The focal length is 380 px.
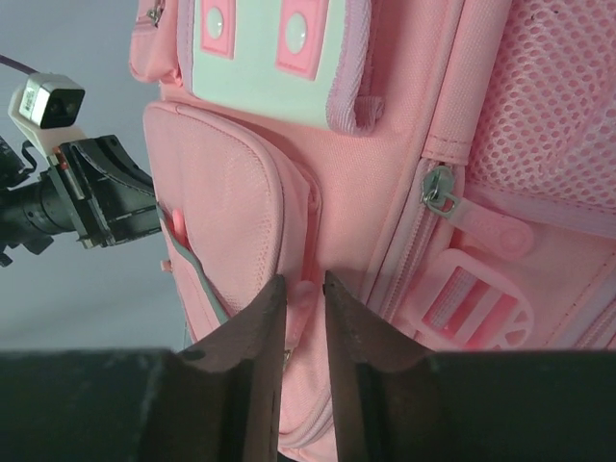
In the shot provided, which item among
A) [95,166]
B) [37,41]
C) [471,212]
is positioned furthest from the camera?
[37,41]

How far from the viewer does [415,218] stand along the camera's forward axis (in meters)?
0.124

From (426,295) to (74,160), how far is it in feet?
1.086

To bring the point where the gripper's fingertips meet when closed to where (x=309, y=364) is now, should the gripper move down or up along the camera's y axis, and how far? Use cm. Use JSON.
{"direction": "down", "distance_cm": 3.6}

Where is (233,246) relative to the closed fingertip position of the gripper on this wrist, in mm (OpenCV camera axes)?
(-30, -13, 7)

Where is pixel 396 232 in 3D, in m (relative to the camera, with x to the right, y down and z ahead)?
(0.030, -0.002, 0.128)

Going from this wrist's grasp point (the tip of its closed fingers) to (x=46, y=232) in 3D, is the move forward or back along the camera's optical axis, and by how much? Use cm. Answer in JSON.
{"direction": "forward", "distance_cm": 20.7}

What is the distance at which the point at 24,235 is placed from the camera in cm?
35.9

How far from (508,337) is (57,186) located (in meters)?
0.362

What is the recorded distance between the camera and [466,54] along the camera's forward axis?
0.339ft

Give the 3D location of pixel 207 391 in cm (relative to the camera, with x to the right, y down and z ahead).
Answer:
(-1.2, 1.8, 4.3)

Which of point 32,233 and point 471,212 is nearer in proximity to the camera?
point 471,212

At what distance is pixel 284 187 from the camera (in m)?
0.132

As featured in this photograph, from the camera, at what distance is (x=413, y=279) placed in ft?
0.443

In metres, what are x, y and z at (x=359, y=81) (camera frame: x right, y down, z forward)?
(0.015, -0.046, 0.110)

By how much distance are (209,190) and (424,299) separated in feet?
0.346

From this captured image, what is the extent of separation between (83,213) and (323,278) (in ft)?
0.933

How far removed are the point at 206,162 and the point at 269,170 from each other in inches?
2.01

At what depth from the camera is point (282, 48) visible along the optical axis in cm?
13.1

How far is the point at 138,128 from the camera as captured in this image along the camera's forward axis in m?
0.681

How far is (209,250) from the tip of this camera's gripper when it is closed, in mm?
55

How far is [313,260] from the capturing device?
0.151m

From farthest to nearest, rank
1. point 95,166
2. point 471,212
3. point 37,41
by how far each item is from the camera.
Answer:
point 37,41 > point 95,166 > point 471,212

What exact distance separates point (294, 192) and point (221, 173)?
0.041 metres

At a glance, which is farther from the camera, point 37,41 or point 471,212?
point 37,41

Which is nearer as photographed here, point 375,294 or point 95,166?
point 375,294

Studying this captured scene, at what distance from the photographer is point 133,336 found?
2.717 feet
